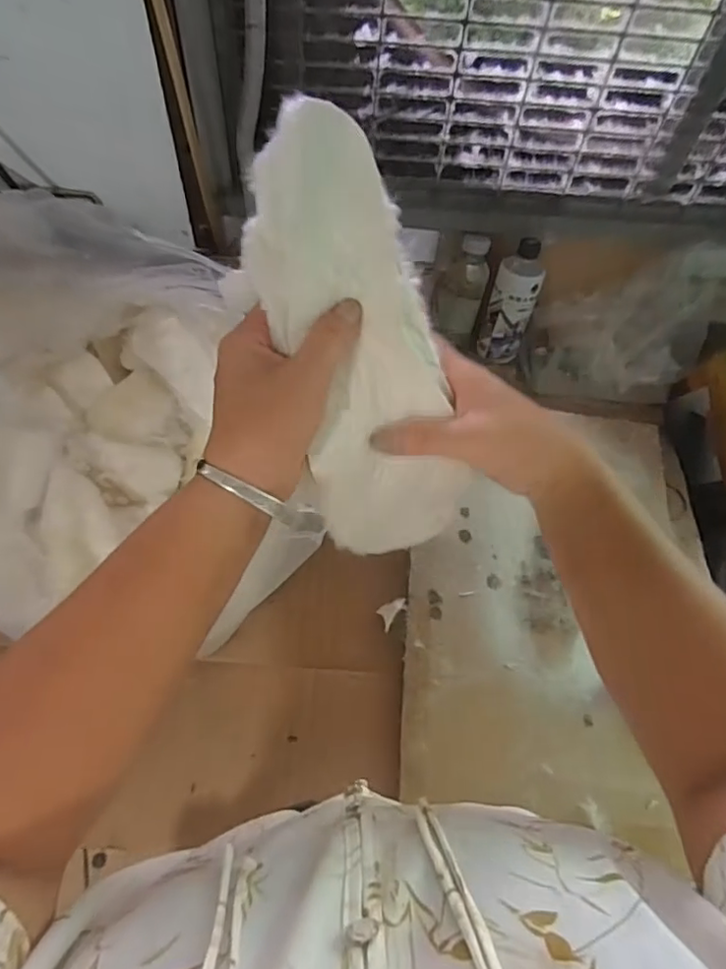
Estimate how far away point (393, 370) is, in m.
0.320
